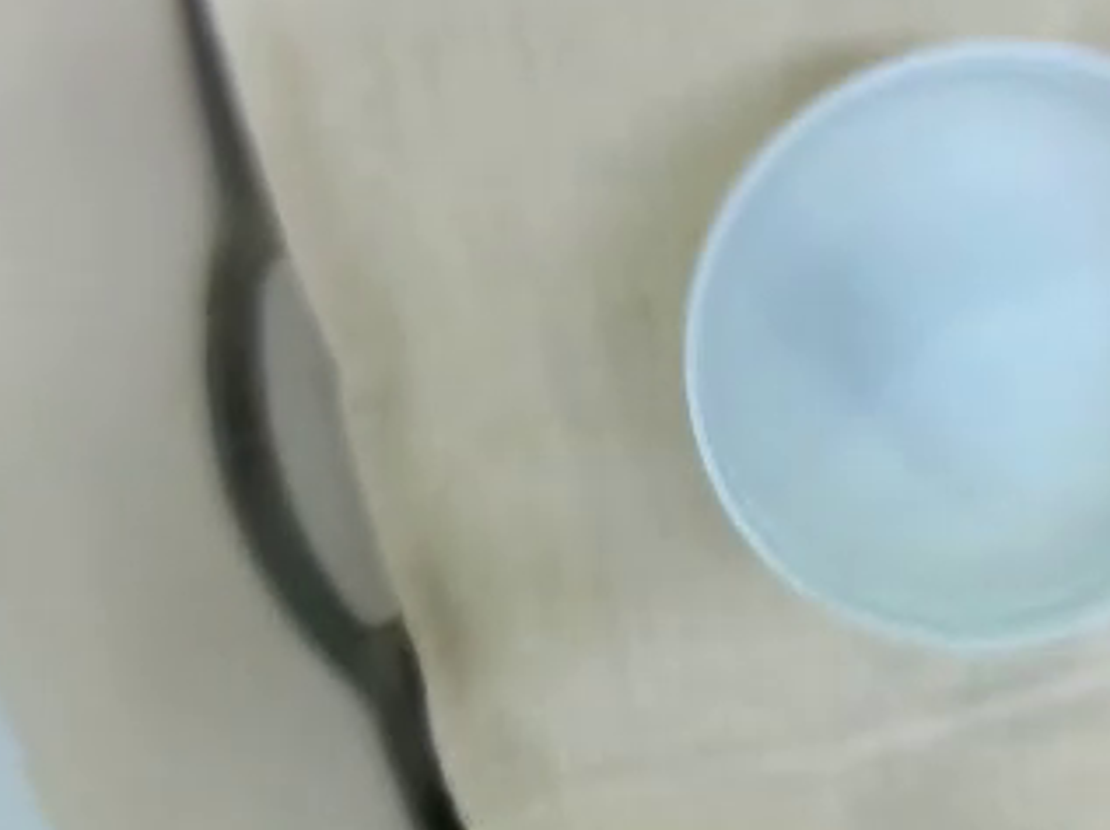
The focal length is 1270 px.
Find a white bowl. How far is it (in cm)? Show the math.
Position in the image: (989, 337)
Edge pixels: (983, 43), (983, 646)
Apparent size = 646 − 43 = 603 px
Real size ≈ 13.1 cm
Distance from the camera = focal length × real size ÷ apparent size = 1270 × 13.1 ÷ 603 = 27.6 cm
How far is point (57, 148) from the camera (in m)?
0.25
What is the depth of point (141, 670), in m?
0.28
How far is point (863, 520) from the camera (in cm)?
28.1
